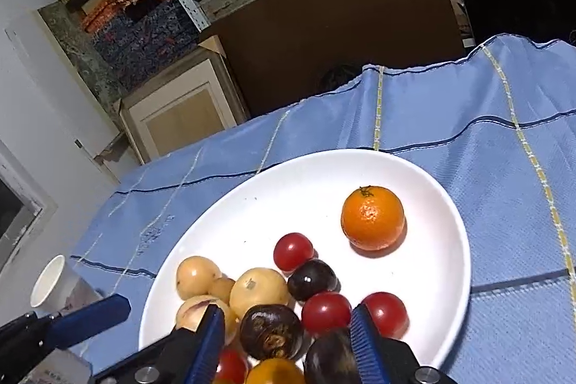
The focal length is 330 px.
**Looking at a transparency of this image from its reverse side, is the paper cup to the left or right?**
Right.

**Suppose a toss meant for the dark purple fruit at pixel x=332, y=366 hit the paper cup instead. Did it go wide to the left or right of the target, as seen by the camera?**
Left.

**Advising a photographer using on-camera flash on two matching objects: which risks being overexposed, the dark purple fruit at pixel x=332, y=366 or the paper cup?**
The dark purple fruit.

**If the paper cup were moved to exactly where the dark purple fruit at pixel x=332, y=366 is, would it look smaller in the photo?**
No.

